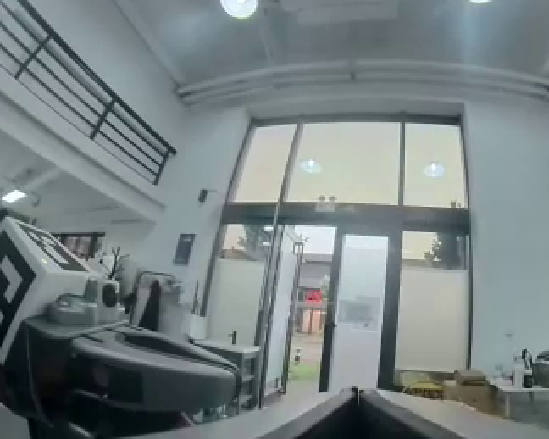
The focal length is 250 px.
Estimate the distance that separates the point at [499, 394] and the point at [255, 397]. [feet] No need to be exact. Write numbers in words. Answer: Ten feet.
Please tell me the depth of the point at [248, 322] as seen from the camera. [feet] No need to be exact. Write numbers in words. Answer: Twelve feet.
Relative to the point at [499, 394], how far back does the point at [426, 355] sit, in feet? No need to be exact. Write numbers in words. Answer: Three feet.
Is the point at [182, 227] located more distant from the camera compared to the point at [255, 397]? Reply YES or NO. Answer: YES.
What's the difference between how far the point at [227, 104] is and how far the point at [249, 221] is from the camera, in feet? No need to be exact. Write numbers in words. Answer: Four feet.
